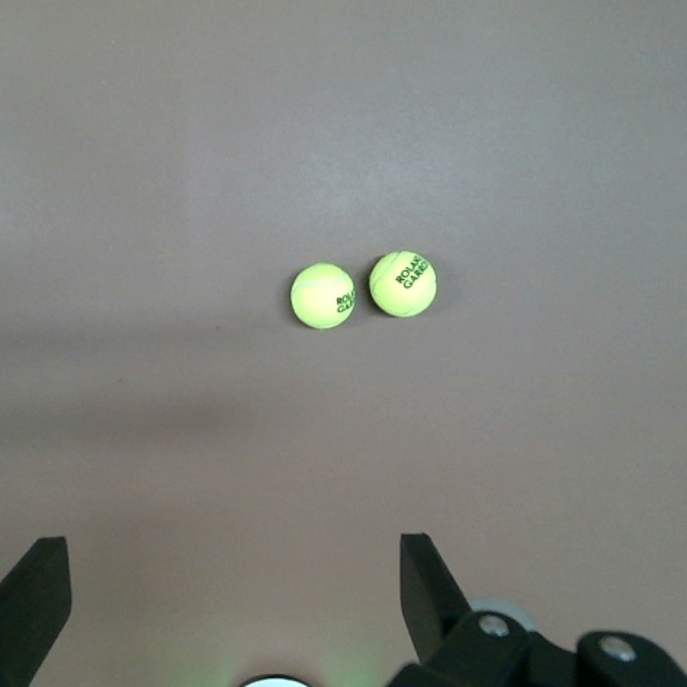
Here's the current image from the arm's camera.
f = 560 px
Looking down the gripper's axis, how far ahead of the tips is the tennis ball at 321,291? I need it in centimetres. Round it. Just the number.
42
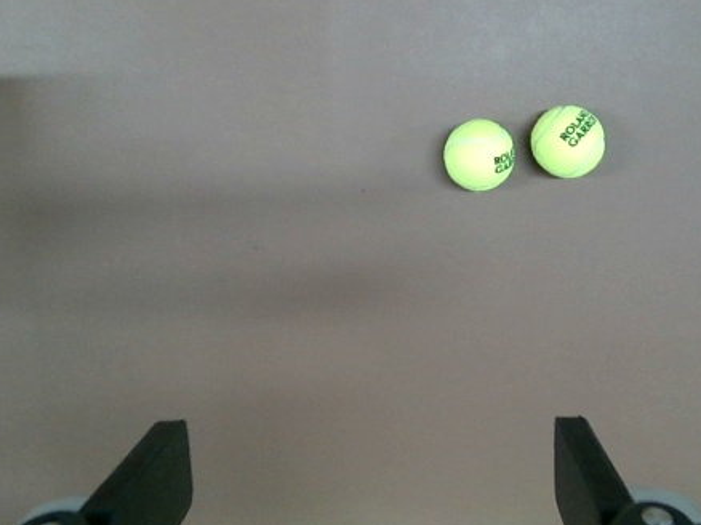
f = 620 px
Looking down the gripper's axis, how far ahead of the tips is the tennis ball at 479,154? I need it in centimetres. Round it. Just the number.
42
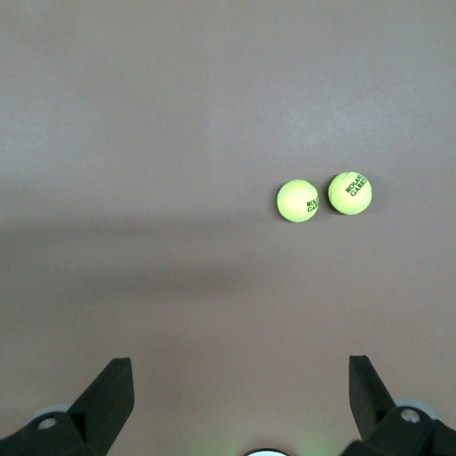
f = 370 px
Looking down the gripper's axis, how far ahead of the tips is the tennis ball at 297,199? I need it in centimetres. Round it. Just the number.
42
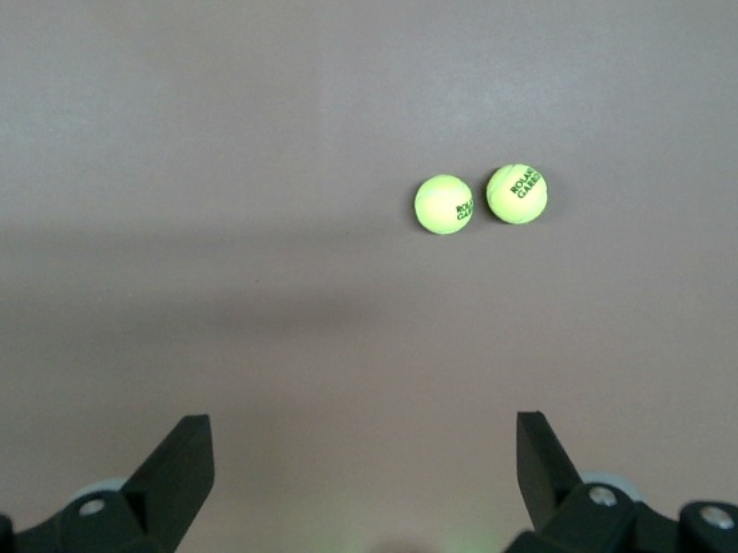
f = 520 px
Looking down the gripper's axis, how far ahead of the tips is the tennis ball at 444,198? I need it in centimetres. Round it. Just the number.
42
